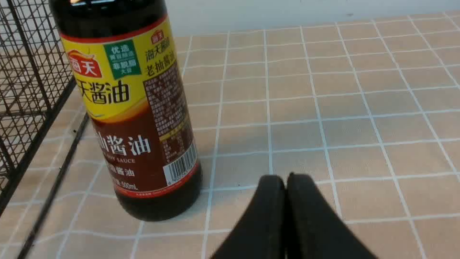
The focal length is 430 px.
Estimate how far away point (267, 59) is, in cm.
54.9
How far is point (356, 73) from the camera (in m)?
0.506
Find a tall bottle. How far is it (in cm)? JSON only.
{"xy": [122, 81], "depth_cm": 24.4}
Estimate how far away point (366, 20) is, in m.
0.619
